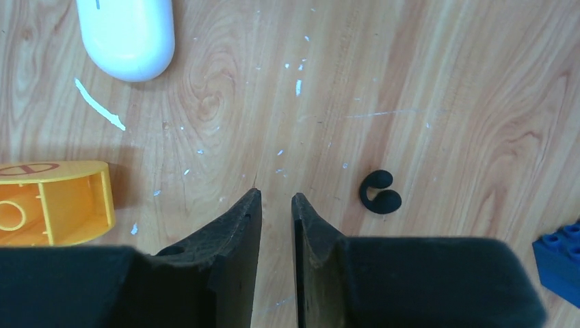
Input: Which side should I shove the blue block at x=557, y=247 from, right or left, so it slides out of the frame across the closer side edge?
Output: Left
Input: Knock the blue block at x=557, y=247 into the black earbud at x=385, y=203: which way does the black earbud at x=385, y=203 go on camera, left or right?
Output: Left
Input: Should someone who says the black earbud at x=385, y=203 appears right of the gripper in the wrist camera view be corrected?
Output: No
